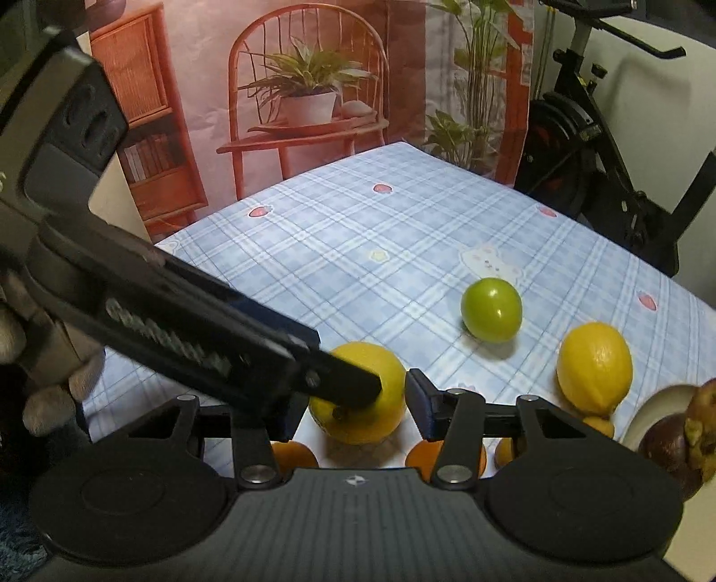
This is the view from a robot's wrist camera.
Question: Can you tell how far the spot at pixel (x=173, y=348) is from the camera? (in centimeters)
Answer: roughly 7.5 cm

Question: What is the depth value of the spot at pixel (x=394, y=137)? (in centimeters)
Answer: roughly 86.4 cm

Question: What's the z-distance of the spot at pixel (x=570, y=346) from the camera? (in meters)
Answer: roughly 0.183 m

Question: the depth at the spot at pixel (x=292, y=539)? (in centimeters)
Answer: roughly 4.0 cm

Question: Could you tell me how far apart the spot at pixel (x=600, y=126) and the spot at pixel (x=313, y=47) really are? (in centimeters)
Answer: roughly 85.0 cm

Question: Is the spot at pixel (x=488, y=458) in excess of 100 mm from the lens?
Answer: yes

